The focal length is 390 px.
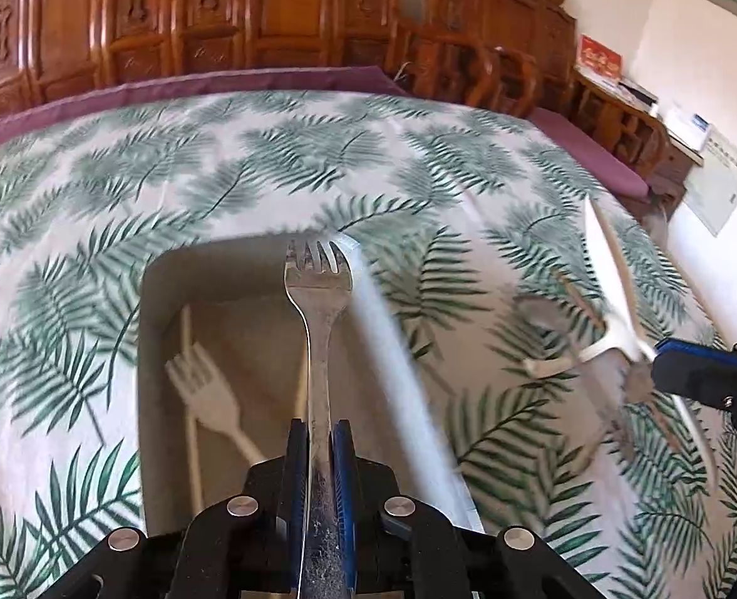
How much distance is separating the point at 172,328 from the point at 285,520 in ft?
0.55

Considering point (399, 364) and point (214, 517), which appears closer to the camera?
point (214, 517)

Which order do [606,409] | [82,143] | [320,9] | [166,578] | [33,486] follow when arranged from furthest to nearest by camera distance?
1. [320,9]
2. [82,143]
3. [606,409]
4. [33,486]
5. [166,578]

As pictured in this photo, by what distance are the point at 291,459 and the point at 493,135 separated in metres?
0.61

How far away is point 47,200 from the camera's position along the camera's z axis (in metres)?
0.28

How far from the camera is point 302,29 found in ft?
3.15

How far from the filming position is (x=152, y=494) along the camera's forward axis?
0.12 meters

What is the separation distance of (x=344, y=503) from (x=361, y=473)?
14 mm

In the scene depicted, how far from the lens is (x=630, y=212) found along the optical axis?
104.7 cm

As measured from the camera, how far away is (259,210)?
31.4 centimetres

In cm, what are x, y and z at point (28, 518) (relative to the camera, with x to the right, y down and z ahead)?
(-17.6, 11.2, 11.6)

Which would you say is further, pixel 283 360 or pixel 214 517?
pixel 283 360

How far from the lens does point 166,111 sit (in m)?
0.44

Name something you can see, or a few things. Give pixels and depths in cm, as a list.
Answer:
- metal fork [319,311]: 15.3 cm
- grey tray [159,298]: 18.5 cm
- cream plastic fork [206,389]: 18.2 cm
- spoon [613,279]: 12.7 cm

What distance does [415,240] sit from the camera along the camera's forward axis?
0.32 metres

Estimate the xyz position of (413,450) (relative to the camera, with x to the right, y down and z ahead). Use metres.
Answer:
(0.023, 0.072, 0.176)

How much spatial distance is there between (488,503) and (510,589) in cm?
14.9

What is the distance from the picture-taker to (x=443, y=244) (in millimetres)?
327
